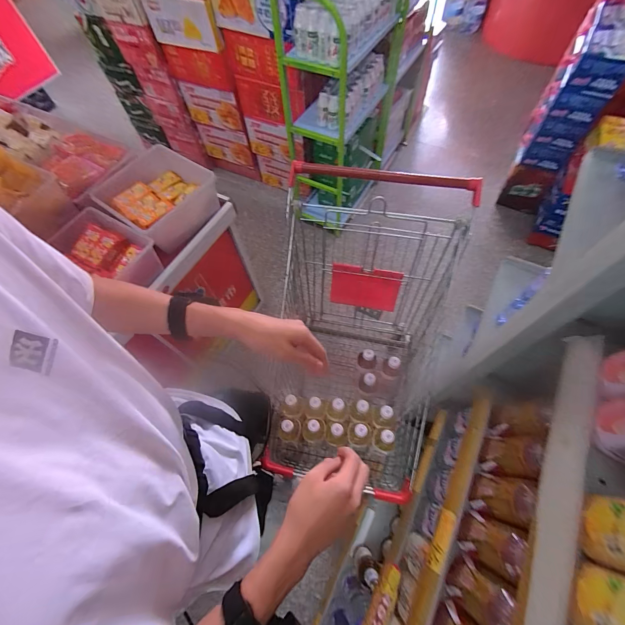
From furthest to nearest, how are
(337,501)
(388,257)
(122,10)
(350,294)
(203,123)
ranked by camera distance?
(203,123)
(122,10)
(350,294)
(388,257)
(337,501)

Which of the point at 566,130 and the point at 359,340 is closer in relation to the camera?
the point at 359,340

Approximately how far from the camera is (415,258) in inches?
34.69

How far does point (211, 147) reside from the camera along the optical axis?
1.985m

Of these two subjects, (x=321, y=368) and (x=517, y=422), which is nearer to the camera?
(x=517, y=422)

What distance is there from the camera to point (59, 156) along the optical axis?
1.033m

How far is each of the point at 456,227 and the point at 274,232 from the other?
1328 mm

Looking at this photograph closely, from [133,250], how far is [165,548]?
813mm

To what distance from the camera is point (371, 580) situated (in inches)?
32.22

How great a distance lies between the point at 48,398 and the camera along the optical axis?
228 mm

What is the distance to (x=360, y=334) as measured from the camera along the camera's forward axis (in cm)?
119.0

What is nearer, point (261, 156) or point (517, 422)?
point (517, 422)

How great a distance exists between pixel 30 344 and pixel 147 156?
3.344 feet

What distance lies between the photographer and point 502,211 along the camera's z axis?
1849 mm

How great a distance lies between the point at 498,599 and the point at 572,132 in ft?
6.272

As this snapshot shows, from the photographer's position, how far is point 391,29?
1.345 m

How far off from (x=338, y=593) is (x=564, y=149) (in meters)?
2.150

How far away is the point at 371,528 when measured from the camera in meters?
1.080

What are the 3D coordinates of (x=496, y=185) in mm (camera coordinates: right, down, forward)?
(1134, -782, 1865)

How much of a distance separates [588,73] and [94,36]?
2.425 meters

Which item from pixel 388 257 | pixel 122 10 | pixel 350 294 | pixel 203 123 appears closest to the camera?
pixel 388 257

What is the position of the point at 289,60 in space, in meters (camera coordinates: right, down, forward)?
(-0.089, -0.971, 1.163)

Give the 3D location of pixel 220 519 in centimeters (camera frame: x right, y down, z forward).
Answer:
(-12.8, 28.9, 42.1)
